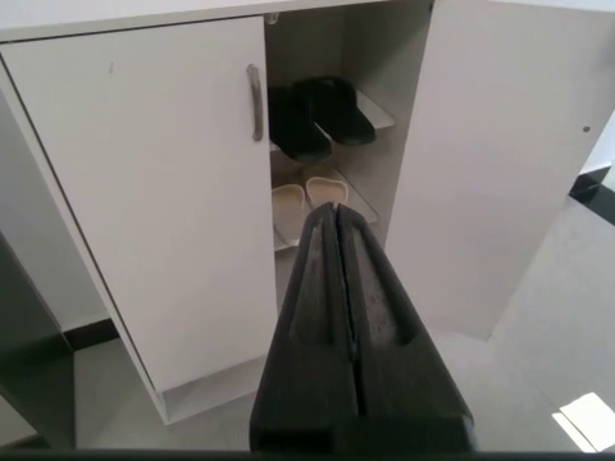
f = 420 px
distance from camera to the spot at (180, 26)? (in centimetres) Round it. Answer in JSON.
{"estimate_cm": 41}
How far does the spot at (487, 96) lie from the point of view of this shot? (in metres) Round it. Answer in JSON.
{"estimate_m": 0.60}
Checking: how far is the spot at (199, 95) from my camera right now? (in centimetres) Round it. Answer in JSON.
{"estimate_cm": 46}
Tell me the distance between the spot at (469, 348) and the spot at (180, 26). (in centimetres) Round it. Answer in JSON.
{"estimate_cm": 91}
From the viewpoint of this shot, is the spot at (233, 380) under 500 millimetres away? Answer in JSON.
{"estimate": false}
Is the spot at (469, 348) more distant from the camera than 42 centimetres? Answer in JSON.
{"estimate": true}
